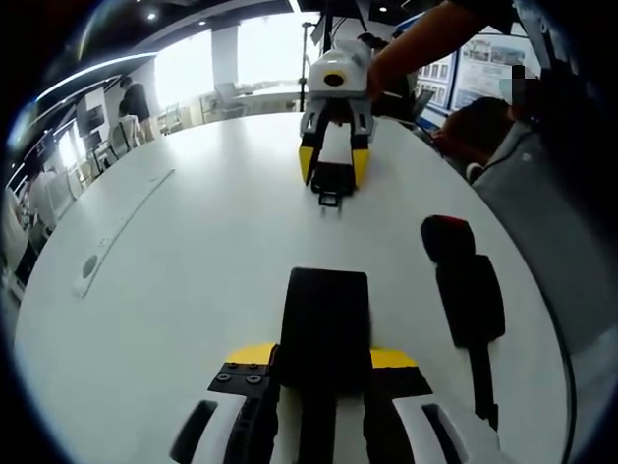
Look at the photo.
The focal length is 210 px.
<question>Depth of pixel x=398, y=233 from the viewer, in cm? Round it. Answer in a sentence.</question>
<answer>I'd say 20 centimetres.</answer>
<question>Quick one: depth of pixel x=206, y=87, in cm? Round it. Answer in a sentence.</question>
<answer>It's roughly 292 centimetres from the lens.</answer>
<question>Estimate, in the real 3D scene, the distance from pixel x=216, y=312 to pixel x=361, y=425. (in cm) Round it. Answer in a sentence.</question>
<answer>It's about 13 centimetres.</answer>
